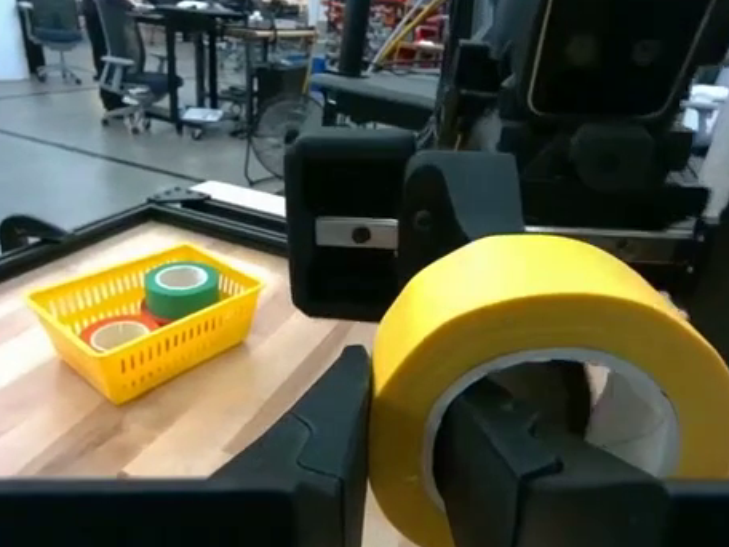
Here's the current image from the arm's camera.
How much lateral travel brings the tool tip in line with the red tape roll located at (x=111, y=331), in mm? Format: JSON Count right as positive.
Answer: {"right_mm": -205}
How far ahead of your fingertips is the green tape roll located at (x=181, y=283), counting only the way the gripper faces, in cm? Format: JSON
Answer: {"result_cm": 31.3}
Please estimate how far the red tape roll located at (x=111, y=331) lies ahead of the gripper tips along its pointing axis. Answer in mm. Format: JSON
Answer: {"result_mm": 279}
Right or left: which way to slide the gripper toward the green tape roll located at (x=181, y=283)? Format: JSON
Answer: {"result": "left"}
